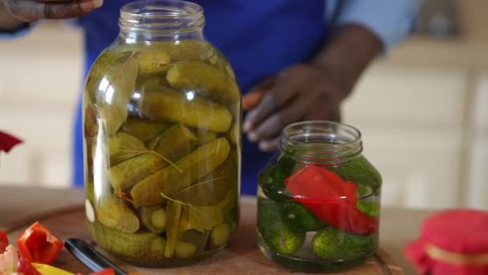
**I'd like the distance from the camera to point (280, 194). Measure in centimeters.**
About 106.2 centimetres

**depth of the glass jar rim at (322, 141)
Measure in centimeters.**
About 111.8 centimetres

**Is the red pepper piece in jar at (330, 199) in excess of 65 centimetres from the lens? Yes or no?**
Yes

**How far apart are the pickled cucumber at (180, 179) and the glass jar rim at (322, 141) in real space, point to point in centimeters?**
About 15.7 centimetres

